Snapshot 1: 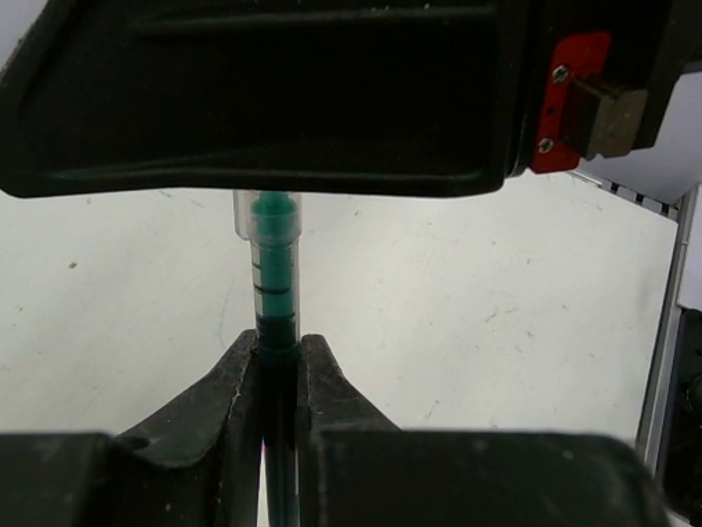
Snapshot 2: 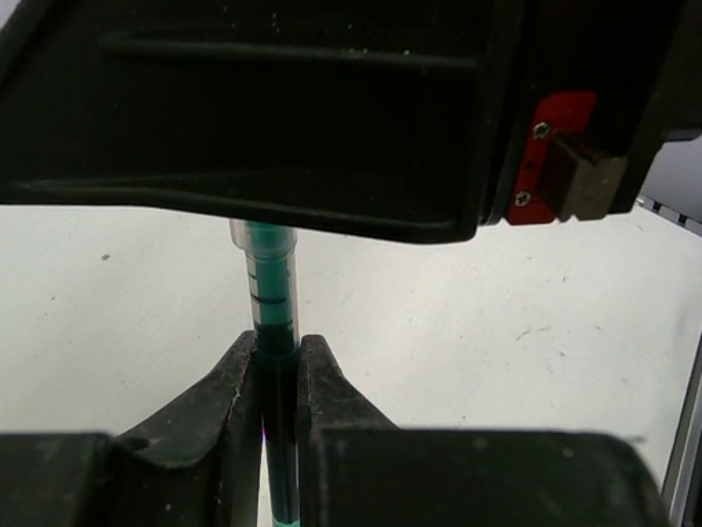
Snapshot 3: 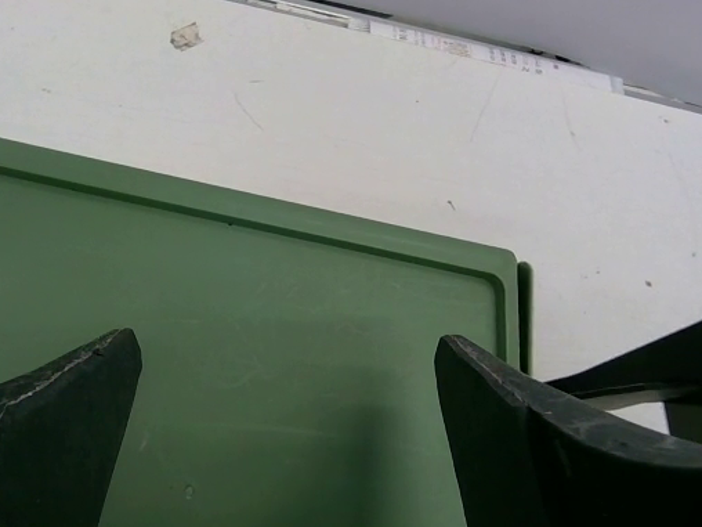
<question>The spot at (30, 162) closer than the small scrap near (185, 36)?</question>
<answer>yes</answer>
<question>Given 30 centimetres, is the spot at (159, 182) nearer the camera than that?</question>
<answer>yes</answer>
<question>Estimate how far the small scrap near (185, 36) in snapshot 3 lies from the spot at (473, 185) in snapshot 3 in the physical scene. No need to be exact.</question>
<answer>28 centimetres</answer>
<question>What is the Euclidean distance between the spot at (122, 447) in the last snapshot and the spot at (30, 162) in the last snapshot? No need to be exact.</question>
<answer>9 centimetres</answer>
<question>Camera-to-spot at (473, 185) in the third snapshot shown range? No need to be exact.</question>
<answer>50 centimetres</answer>
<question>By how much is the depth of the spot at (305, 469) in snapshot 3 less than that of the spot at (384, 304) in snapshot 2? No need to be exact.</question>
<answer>33 centimetres</answer>
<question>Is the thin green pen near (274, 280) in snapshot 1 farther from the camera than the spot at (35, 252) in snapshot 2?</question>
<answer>no</answer>
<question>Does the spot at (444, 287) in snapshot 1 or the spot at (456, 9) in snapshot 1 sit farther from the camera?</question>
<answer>the spot at (444, 287) in snapshot 1</answer>
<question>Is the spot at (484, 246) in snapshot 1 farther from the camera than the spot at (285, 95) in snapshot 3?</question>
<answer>yes</answer>
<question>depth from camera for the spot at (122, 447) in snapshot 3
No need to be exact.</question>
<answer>14 centimetres</answer>
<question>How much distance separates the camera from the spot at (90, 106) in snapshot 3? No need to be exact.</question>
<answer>40 centimetres</answer>
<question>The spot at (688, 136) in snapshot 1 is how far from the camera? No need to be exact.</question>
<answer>62 centimetres</answer>
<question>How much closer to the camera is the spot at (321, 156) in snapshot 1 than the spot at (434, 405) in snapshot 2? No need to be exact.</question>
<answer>35 centimetres</answer>
